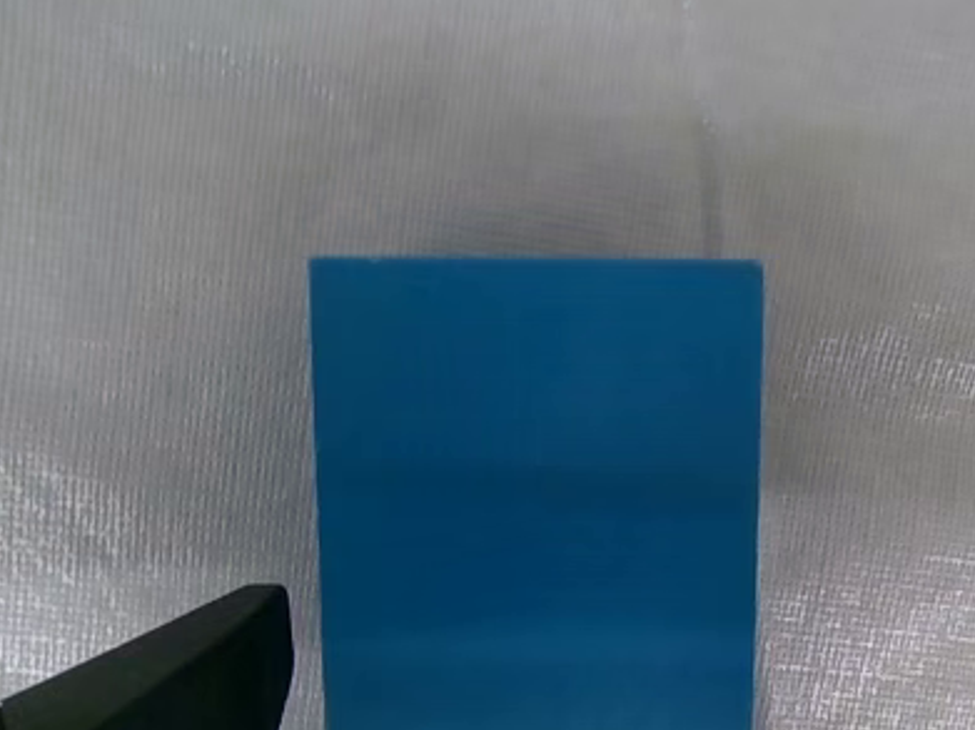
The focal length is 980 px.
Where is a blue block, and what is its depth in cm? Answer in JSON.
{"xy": [537, 427], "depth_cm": 8.6}
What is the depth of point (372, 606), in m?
0.087
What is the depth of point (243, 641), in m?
0.092
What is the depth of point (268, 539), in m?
0.122
